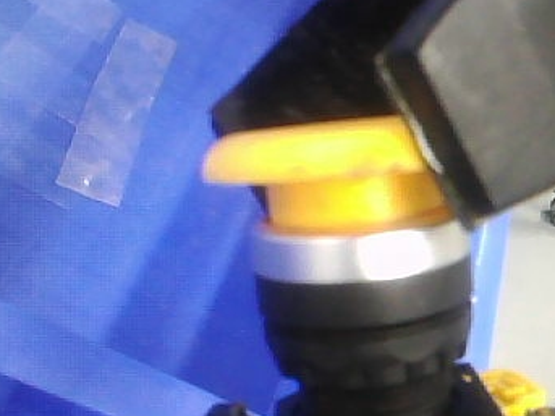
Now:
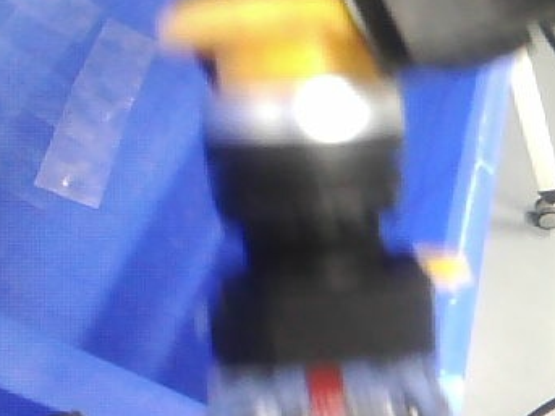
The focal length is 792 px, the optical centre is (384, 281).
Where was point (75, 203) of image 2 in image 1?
[96, 202]
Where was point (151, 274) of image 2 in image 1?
[171, 272]
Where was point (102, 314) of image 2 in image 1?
[124, 312]
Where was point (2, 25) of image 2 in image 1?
[24, 25]
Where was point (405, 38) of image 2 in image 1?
moved
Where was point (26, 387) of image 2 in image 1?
[54, 384]
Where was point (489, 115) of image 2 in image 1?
hidden
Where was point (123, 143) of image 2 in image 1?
[144, 142]
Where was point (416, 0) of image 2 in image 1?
moved
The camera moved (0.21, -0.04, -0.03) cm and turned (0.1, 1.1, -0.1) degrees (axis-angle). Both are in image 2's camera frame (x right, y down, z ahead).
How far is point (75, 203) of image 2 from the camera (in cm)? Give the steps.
Match in image 1: (96, 202)
Lens distortion: small
Without the rotation = (96, 202) rotated by (-0.1, -1.1, 0.1) degrees = (79, 202)
Shift in x = 79 − 75 = 4 px, too small to triangulate
Depth by eye ≈ 38.4 cm
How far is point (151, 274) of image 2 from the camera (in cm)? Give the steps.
Match in image 1: (171, 272)
Lens distortion: small
Without the rotation = (171, 272) rotated by (-0.1, -1.1, 0.1) degrees = (155, 273)
Shift in x = 155 − 151 = 4 px, too small to triangulate
Depth by eye ≈ 38.5 cm
